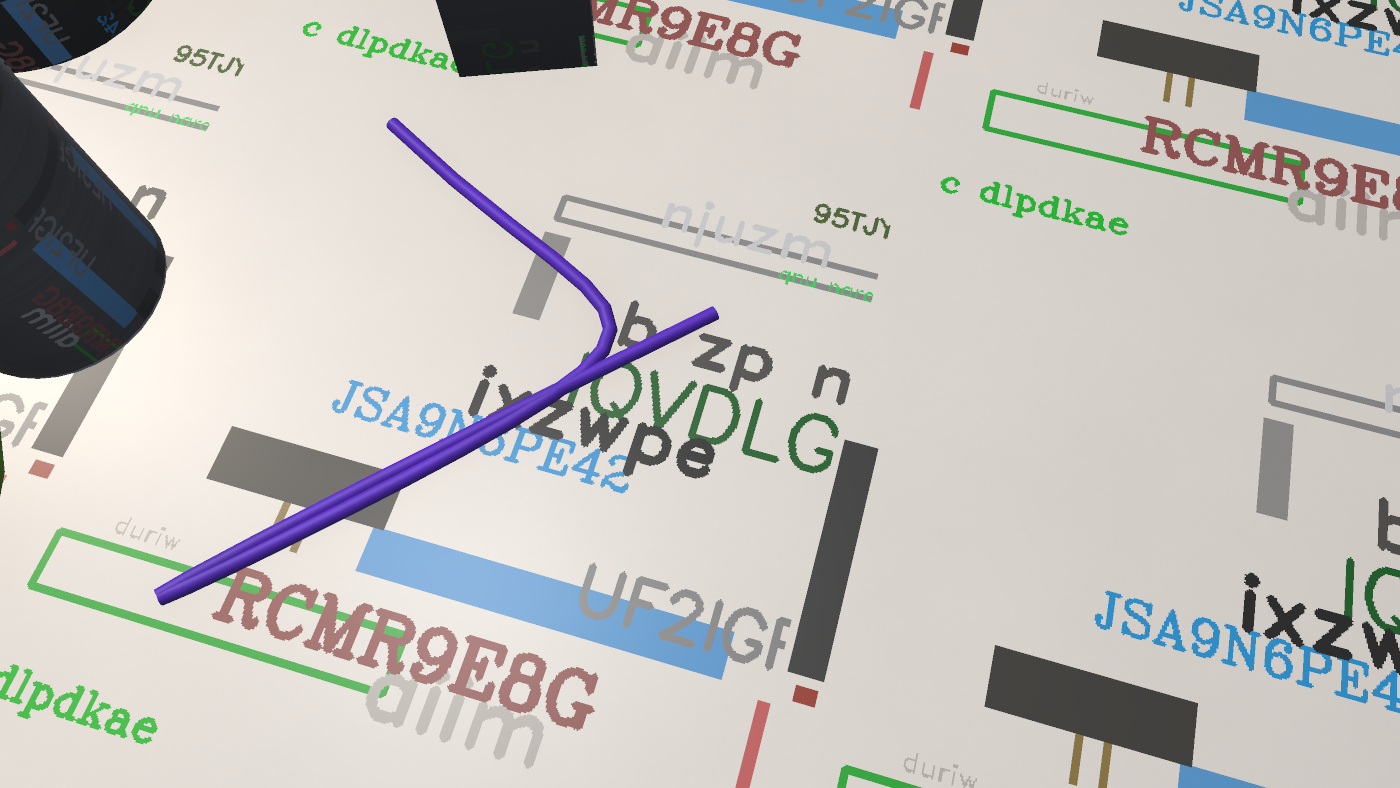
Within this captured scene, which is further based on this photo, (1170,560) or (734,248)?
(734,248)

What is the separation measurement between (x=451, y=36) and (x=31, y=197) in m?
0.112

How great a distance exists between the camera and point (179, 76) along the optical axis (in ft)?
0.954

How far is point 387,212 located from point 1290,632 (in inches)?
9.77

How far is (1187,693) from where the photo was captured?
228mm

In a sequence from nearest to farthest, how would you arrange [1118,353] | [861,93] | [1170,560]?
[1170,560], [1118,353], [861,93]

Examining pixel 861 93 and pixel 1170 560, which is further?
pixel 861 93

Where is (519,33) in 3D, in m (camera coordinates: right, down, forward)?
(-0.050, -0.099, 0.277)

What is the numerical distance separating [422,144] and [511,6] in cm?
4.4

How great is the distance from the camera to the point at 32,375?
24.8 cm

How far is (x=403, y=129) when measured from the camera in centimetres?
28.0

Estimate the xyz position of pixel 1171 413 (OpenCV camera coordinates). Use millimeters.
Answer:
(119, 5, 254)

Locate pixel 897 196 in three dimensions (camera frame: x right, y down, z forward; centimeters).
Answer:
(5.4, -5.4, 27.8)

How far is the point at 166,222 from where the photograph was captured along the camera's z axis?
272 mm

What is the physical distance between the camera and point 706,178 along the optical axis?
0.279 m

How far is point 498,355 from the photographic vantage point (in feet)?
0.848

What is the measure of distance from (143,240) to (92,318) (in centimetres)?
2.4

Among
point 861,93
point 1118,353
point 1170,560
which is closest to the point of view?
point 1170,560

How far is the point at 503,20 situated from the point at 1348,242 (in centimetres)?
23.7

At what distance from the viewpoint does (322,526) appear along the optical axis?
23.8cm

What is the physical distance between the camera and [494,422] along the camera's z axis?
24.8 cm

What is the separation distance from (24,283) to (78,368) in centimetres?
3.6
